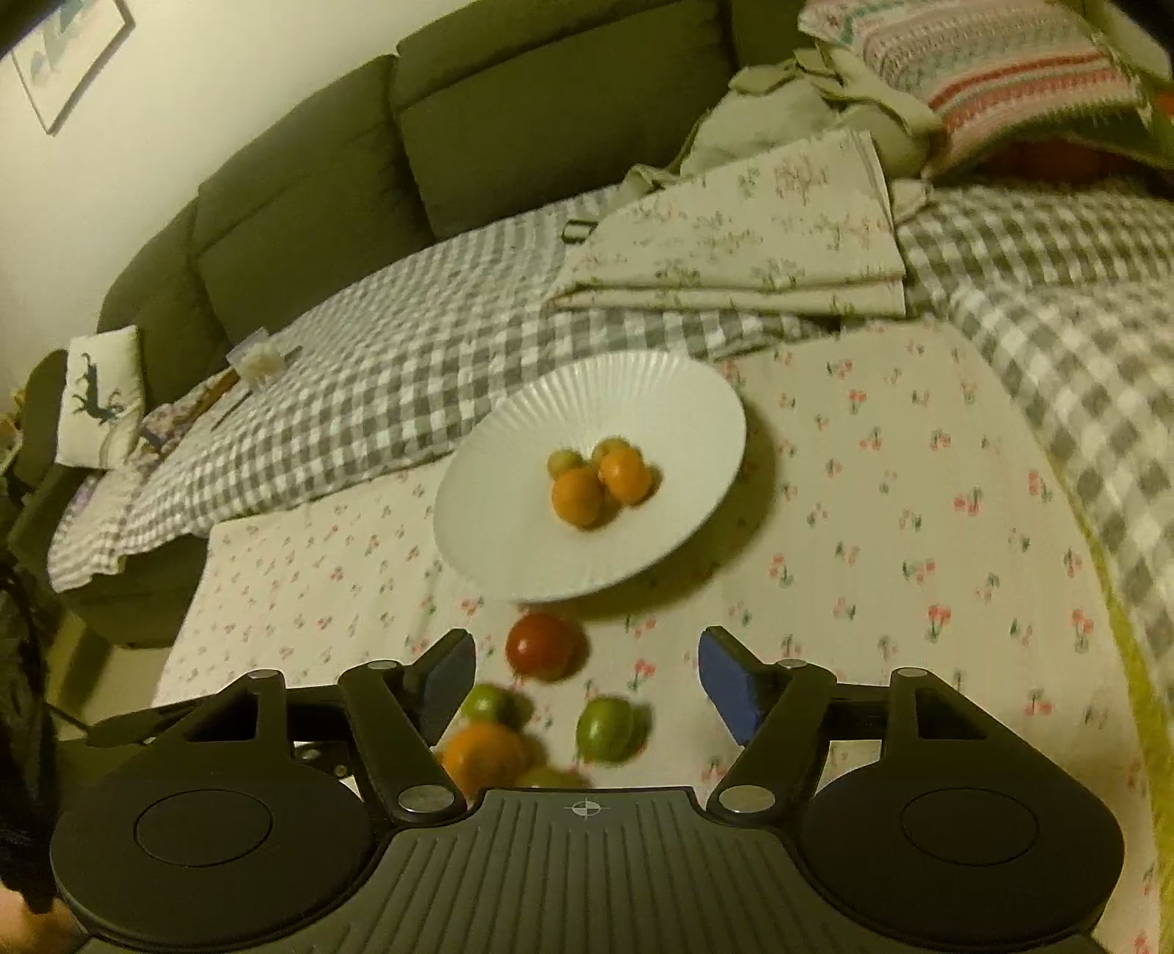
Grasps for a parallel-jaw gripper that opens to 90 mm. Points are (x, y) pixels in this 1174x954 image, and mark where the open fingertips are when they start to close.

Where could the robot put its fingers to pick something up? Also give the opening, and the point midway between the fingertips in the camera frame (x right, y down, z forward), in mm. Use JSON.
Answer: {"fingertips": [[543, 738], [683, 729]], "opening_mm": 73, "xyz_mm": [10, 111, 251]}

